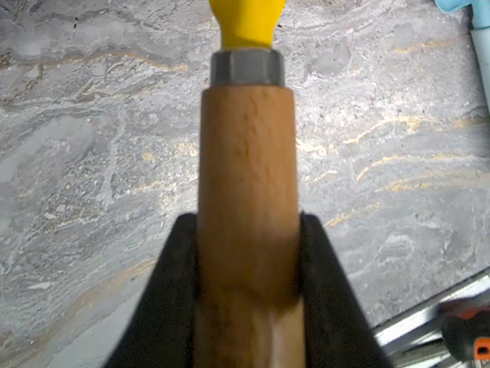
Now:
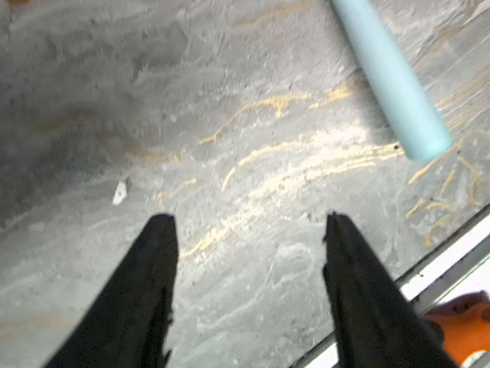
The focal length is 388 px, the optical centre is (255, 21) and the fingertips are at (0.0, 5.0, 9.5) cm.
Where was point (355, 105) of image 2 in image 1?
[470, 135]
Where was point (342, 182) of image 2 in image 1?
[447, 195]
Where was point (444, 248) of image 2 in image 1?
out of view
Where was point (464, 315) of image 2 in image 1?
out of view
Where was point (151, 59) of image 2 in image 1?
[319, 66]
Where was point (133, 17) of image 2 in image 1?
[311, 28]
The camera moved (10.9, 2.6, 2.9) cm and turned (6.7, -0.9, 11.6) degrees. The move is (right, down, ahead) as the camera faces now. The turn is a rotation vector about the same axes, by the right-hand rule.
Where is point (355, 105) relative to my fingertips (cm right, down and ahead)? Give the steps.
Same point in image 1: (470, 135)
Lens distortion: small
With the camera's turn undone = (470, 135) rotated by (-6.7, 0.9, -11.6) degrees = (510, 138)
Shift in x = 510 - 355 = 155 px
Pixels from centre = 510 - 255 = 255 px
Depth = (focal length * move right - pixels from centre * move ahead) / shift = (388 * 10.9 - 255 * 2.9) / 155 = (4229.2 - 739.5) / 155 = 3489.7 / 155 = 22.5 cm
Right of the camera: about 5.8 cm
Down from the camera: about 4.5 cm
Offset = (right, down, depth) - fingertips = (5.8, 4.5, 22.5) - (0.0, 5.0, 9.5) = (5.8, -0.5, 13.0) cm
Between the fingers? no
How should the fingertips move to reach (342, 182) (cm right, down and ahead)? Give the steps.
Same point in image 1: (447, 195)
Lens distortion: small
With the camera's turn undone = (447, 195) rotated by (-6.7, 0.9, -11.6) degrees = (504, 207)
Shift in x = 504 - 342 = 162 px
Pixels from centre = 504 - 255 = 249 px
Depth = (focal length * move right - pixels from centre * move ahead) / shift = (388 * 10.9 - 249 * 2.9) / 162 = (4229.2 - 722.1) / 162 = 3507.1 / 162 = 21.6 cm
Right of the camera: about 4.9 cm
Down from the camera: about 8.4 cm
Offset = (right, down, depth) - fingertips = (4.9, 8.4, 21.6) - (0.0, 5.0, 9.5) = (4.9, 3.4, 12.1) cm
Between the fingers? no
